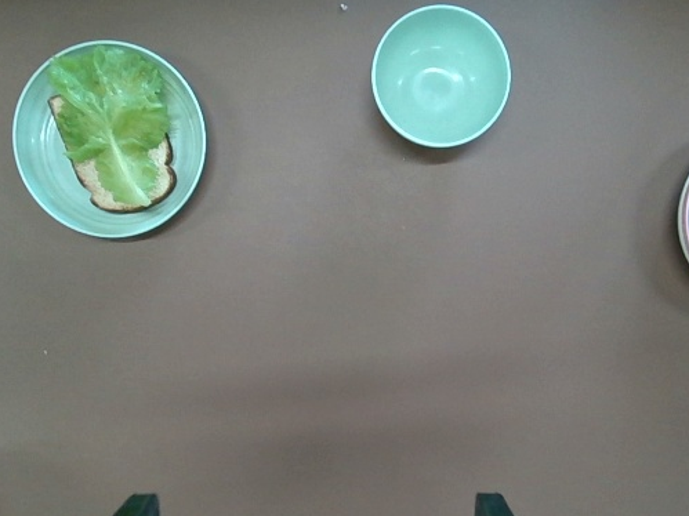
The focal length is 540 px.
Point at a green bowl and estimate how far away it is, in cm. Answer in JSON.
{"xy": [441, 66], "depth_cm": 55.4}
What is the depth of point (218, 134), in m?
0.569
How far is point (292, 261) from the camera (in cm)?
57.9
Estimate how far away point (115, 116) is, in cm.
53.5
